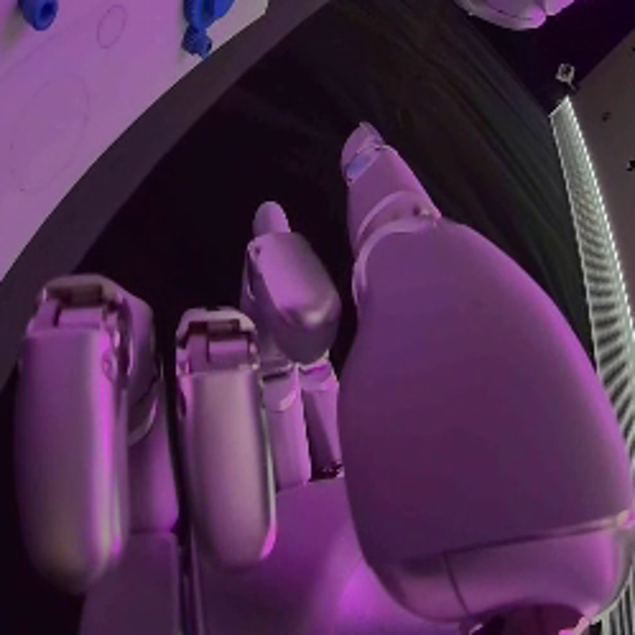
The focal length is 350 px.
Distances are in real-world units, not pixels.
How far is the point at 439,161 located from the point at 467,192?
15.0 centimetres

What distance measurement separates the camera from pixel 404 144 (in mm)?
1049

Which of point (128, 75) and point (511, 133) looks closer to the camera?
point (128, 75)

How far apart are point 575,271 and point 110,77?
188.9 cm

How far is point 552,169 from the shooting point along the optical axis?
1784mm

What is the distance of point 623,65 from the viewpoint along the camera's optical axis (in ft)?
5.05

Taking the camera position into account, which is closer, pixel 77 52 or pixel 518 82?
pixel 77 52

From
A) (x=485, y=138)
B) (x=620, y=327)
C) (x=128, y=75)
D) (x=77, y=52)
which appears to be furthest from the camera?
(x=485, y=138)

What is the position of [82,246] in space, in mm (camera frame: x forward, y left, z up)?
(270, 212, 46)

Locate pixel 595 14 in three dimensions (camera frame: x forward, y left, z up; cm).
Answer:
(159.7, -205.3, 182.1)

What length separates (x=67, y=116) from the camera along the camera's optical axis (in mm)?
165

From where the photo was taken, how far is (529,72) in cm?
201.3

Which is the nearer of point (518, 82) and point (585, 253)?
point (585, 253)

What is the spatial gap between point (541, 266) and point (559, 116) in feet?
5.20

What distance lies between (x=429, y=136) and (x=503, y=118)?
2.984 ft

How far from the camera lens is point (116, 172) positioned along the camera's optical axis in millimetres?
267

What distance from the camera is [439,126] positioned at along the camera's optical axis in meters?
1.24

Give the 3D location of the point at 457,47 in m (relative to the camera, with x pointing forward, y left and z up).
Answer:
(1.739, -0.846, 1.348)

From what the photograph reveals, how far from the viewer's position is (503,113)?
1705mm

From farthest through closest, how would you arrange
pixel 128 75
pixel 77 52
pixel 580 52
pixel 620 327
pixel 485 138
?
pixel 580 52, pixel 485 138, pixel 620 327, pixel 128 75, pixel 77 52

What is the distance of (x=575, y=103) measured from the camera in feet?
6.32

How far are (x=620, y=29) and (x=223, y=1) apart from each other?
10.341 ft

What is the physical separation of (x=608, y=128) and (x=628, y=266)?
96.5 centimetres
